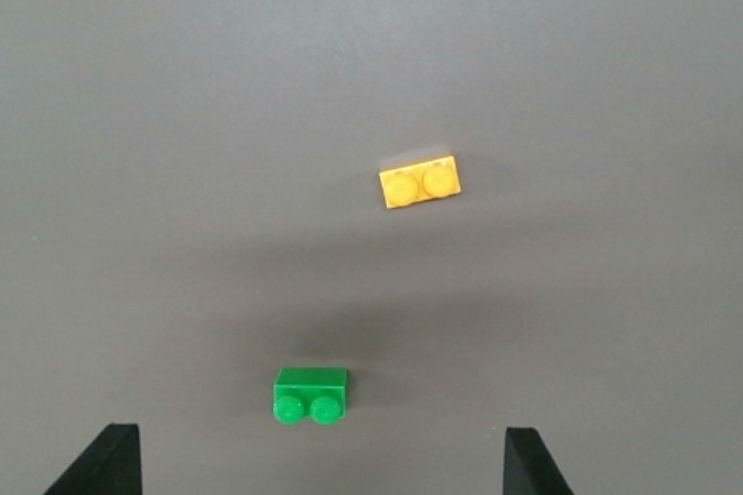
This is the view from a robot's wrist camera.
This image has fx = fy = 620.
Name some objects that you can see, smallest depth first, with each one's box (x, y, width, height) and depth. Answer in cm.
yellow toy brick: [380, 155, 82, 54]; 49.5 cm
green toy brick: [273, 367, 75, 58]; 53.9 cm

